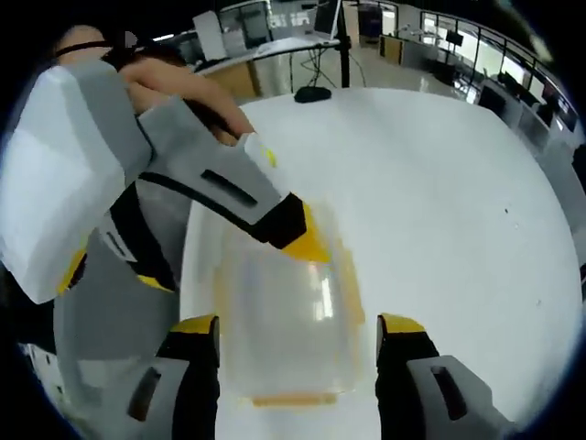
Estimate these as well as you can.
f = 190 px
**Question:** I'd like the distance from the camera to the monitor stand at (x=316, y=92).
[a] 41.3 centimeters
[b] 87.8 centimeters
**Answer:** [a] 41.3 centimeters

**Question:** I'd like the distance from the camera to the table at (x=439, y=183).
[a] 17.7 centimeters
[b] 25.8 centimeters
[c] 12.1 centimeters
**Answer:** [b] 25.8 centimeters

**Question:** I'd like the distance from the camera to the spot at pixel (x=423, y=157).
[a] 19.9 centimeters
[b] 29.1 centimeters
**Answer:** [b] 29.1 centimeters

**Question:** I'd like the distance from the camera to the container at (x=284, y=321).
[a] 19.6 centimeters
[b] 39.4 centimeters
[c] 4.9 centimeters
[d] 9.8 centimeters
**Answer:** [a] 19.6 centimeters

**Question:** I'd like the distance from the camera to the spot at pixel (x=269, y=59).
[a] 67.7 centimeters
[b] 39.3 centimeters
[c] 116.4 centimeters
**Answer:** [c] 116.4 centimeters

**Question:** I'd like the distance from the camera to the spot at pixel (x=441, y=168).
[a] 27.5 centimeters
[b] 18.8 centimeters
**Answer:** [a] 27.5 centimeters

